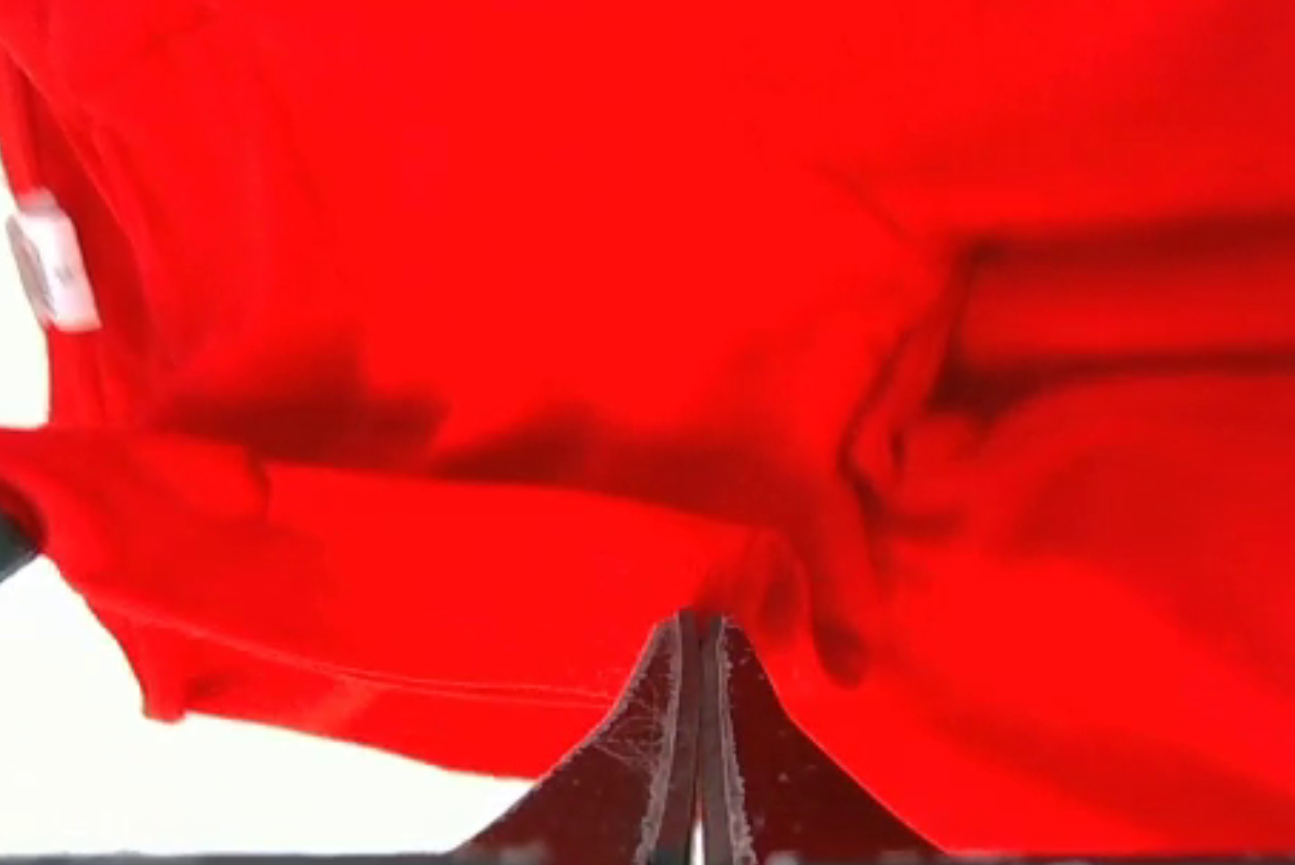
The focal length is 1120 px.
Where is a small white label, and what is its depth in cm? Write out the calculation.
Location: (47, 246)
Edges: (29, 191), (71, 331)
Span in the image = √((71 − 29)² + (331 − 191)²) = 146 px
Real span ≈ 3.1 cm
Depth = focal length × real span / span in the image = 1120 × 3.1 / 146 = 23.8 cm
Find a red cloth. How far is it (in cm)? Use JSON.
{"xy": [1036, 261], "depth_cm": 14.5}
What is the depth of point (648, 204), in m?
0.166
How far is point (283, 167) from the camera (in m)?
0.198
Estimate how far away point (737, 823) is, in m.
0.083
